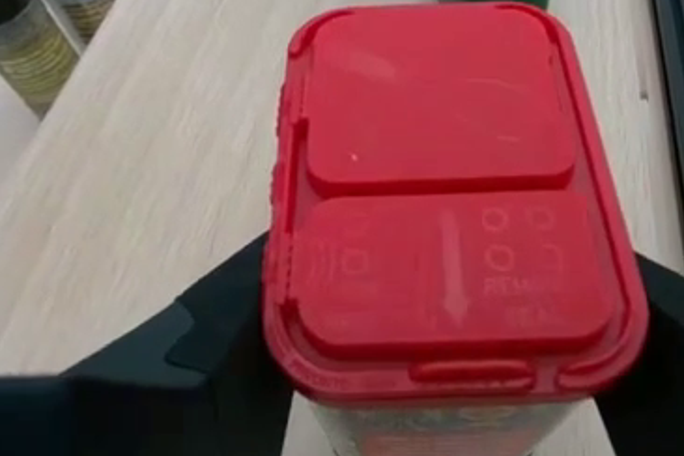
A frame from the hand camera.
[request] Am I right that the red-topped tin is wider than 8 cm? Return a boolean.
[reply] False
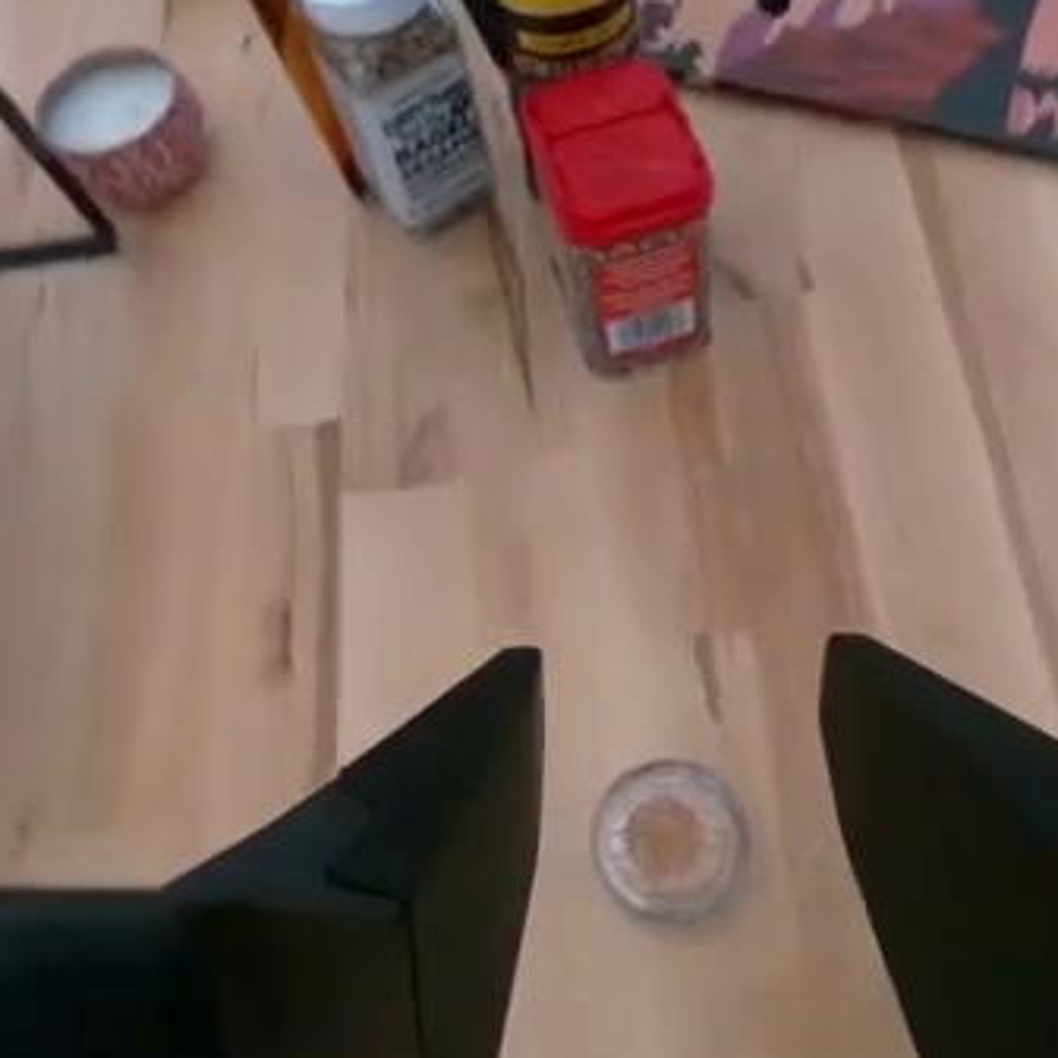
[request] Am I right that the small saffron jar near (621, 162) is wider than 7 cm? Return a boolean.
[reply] False
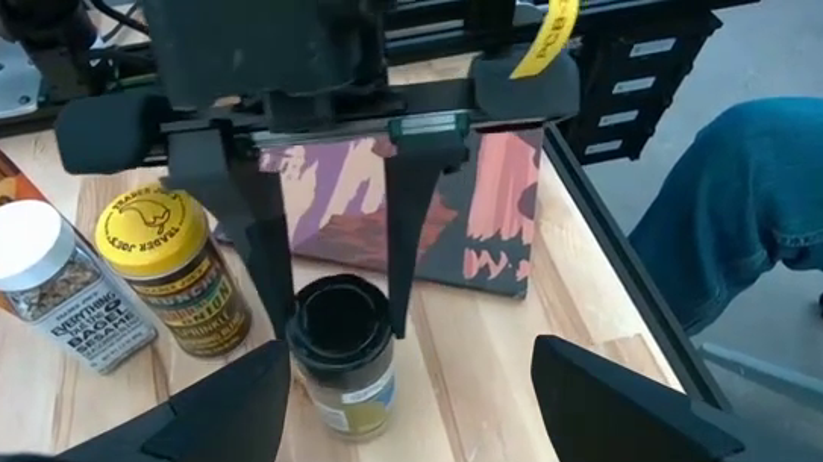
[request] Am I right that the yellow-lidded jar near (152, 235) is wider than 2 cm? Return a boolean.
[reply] True
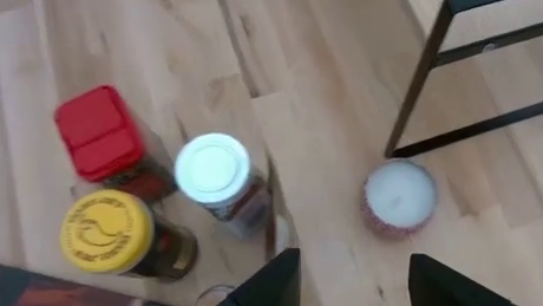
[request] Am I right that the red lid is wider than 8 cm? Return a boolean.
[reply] False
